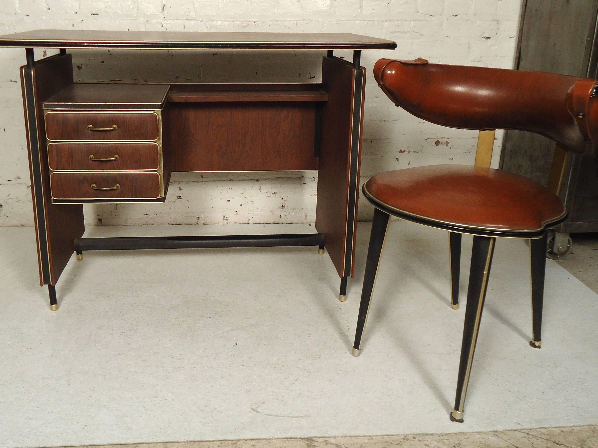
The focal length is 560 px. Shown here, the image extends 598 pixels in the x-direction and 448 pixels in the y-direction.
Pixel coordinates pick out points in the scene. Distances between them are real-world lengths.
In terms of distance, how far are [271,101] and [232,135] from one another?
10.2 inches

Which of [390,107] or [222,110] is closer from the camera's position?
[222,110]

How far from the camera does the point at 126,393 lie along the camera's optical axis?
5.13ft

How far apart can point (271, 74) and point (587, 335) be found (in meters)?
1.76

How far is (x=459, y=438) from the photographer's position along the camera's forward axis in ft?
4.66

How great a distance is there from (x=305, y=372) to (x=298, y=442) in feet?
1.00

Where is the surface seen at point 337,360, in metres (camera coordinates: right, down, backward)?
(0.12, 0.42, -1.74)

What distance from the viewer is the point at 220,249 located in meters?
2.60

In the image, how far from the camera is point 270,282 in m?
2.26

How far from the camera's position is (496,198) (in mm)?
1449

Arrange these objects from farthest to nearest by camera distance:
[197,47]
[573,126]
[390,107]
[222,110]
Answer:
[390,107], [222,110], [197,47], [573,126]

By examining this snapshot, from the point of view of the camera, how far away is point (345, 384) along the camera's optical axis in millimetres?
1620

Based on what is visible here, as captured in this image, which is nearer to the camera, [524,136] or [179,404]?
[179,404]

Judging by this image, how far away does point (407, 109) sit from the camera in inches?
69.0

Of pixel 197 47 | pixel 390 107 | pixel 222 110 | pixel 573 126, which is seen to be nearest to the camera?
pixel 573 126

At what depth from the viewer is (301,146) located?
8.05 feet

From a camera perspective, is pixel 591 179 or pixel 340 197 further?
pixel 591 179

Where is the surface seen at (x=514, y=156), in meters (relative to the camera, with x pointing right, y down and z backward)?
(1.10, -0.35, -2.88)

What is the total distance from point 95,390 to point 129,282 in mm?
711

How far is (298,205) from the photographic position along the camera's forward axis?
9.65 ft

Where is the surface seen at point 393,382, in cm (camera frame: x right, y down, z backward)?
(27, 46, -164)

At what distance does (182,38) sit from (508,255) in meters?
1.70

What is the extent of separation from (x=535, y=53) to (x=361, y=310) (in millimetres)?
1715
